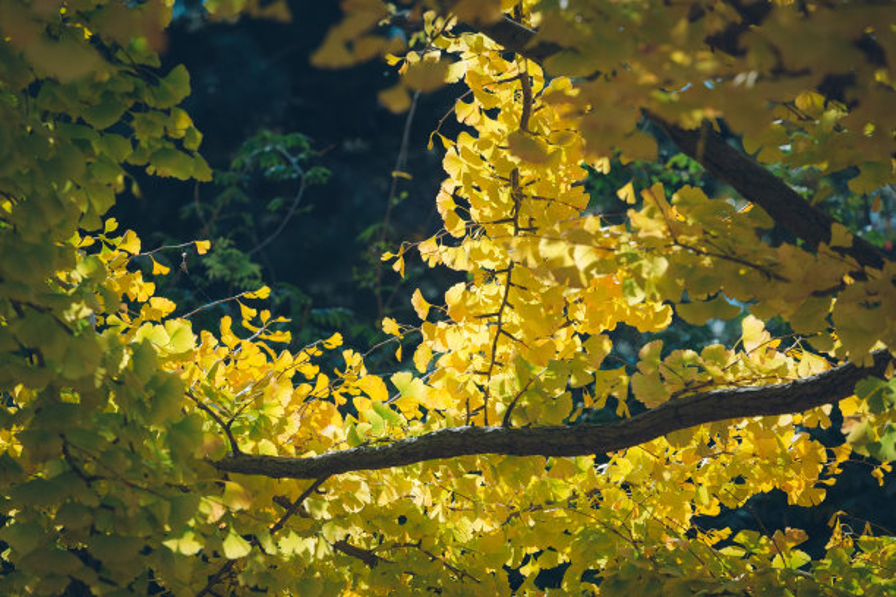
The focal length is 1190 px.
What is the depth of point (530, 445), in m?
2.607
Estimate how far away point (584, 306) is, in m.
2.903
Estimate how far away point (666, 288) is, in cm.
224.6
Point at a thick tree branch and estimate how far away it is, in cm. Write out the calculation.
Position in the image: (571, 433)
Endpoints: (220, 468), (882, 375)
Span in pixels = √((882 − 220)² + (468 − 375)²) = 669 px
Actual span ≈ 145.0 cm
Depth = focal length × actual span ÷ span in pixels = 1190 × 145.0 ÷ 669 = 257.9 cm
